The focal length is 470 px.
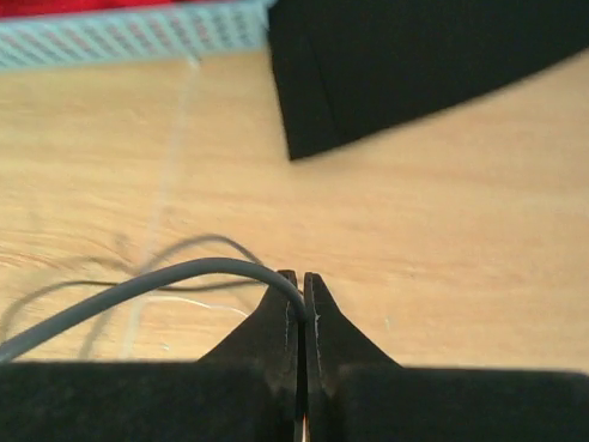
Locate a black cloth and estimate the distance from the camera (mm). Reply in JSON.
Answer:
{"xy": [444, 19], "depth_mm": 369}

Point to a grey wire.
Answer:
[109,297]

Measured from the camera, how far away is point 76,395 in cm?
3.3

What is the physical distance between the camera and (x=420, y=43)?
1.212 ft

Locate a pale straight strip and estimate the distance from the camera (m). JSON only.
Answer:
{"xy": [175, 140], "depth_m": 0.384}

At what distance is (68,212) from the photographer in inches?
14.97

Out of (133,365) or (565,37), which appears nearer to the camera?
(133,365)

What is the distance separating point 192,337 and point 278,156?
0.517 ft

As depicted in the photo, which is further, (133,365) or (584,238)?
(584,238)

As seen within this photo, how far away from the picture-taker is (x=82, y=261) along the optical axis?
37.6cm

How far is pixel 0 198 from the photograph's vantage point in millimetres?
383

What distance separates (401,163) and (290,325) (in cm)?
30.1

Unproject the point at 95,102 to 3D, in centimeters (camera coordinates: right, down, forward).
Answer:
(-16.2, -9.6, 38.9)

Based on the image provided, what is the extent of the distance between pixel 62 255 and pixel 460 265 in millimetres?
314

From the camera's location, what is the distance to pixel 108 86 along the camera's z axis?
0.390 meters

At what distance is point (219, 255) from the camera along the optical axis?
1.226ft

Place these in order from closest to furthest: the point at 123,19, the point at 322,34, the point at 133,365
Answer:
the point at 133,365
the point at 123,19
the point at 322,34

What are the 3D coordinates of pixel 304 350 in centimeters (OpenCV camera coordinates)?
(0.2, 2.4, 8.8)

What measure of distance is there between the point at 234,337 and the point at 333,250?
0.929ft

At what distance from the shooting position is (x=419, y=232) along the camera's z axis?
1.216ft
